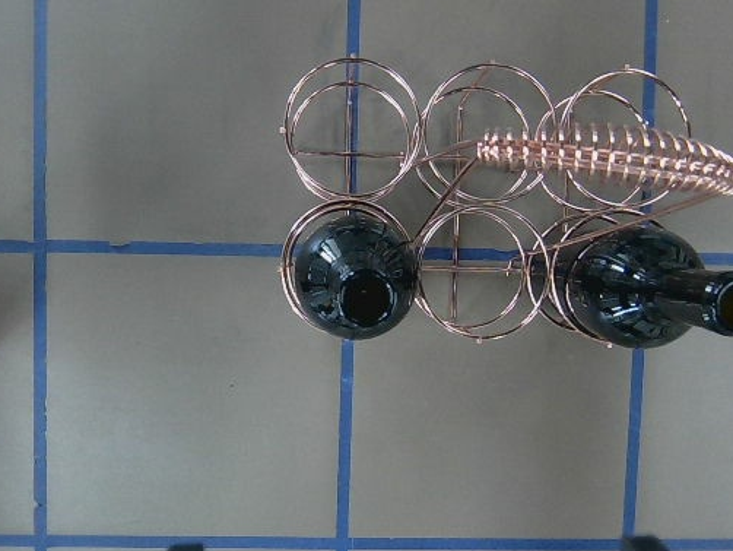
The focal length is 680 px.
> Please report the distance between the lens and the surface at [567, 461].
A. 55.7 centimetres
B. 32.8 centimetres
A
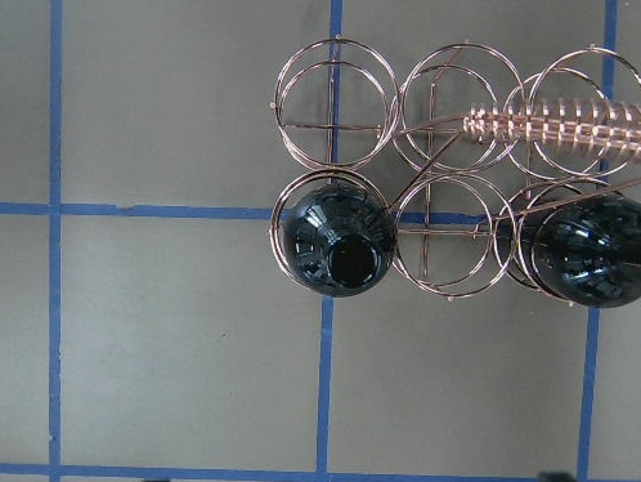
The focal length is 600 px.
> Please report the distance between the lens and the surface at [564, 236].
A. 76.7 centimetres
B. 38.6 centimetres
B
